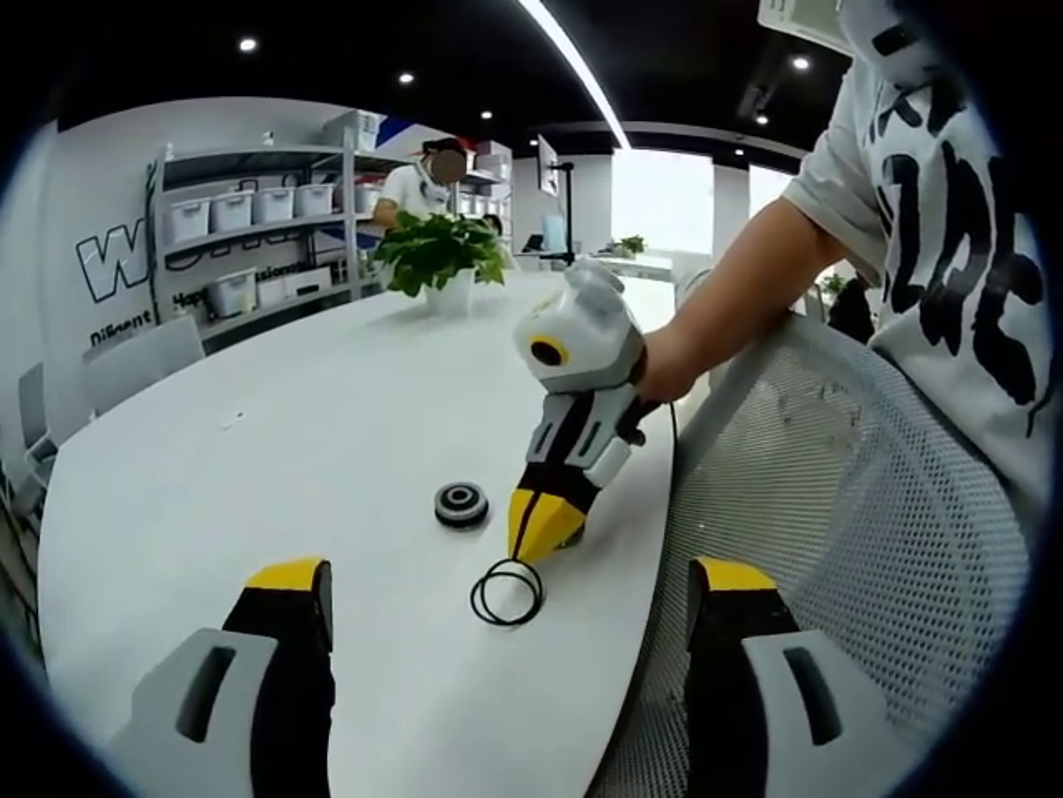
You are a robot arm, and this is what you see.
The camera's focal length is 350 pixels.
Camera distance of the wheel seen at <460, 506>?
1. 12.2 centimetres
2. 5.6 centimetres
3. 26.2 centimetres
3
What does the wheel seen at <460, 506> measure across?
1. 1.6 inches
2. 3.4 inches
1
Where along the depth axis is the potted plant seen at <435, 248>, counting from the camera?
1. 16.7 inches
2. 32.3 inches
2
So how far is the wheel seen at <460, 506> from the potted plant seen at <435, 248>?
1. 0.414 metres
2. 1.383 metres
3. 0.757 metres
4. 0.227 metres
3
